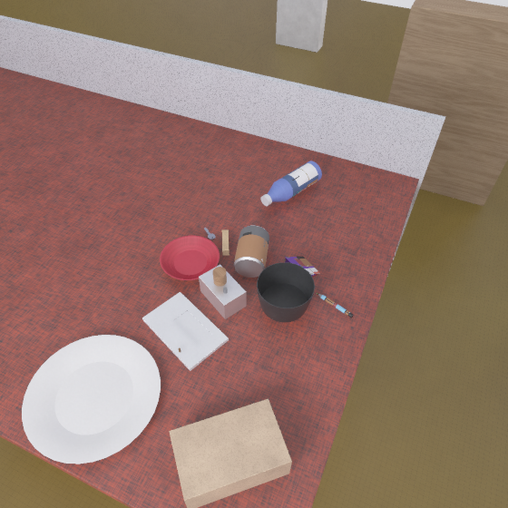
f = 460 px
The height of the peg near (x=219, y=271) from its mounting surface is 32 mm.
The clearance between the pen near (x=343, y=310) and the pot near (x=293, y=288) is 26 mm.
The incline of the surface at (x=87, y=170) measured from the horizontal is 0°.
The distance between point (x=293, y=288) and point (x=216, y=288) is 186 mm.
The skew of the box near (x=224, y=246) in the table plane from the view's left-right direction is 87°.
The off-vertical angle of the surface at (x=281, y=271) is 7°.
